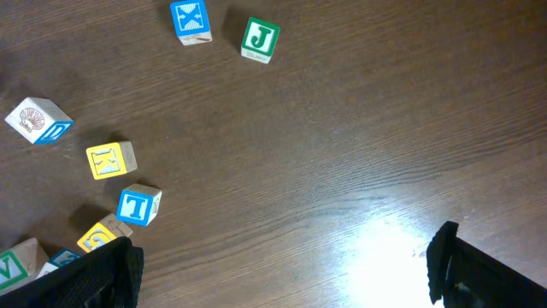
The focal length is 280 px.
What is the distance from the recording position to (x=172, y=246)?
304 millimetres

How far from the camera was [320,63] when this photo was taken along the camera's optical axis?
0.998 feet

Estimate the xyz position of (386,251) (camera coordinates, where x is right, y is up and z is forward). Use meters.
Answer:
(0.141, -0.119, 0.336)

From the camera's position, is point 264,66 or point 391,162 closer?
point 264,66

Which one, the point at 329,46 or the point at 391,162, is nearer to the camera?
the point at 329,46

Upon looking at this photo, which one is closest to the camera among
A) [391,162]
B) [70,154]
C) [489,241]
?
[70,154]

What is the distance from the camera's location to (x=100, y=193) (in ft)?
0.951

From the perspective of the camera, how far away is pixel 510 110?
337 millimetres

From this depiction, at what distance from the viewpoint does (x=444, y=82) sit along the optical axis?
0.323 m

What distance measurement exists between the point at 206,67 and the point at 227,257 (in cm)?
21.0

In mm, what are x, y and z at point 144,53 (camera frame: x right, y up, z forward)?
(-129, 102, 282)

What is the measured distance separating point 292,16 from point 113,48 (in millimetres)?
188

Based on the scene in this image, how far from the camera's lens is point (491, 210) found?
34.7 cm

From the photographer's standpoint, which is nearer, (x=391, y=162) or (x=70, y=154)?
(x=70, y=154)

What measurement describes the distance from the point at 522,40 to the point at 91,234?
0.523 m

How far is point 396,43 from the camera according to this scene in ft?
1.023

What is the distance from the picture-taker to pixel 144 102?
286 millimetres

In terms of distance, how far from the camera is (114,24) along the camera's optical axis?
0.276m

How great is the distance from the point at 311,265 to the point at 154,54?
291mm

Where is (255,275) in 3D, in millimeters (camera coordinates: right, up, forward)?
(-17, -140, 319)

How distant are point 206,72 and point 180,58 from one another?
0.029m

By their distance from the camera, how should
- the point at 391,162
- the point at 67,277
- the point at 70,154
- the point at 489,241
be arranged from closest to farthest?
the point at 67,277, the point at 70,154, the point at 391,162, the point at 489,241

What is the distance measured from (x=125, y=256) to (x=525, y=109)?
44.8 centimetres
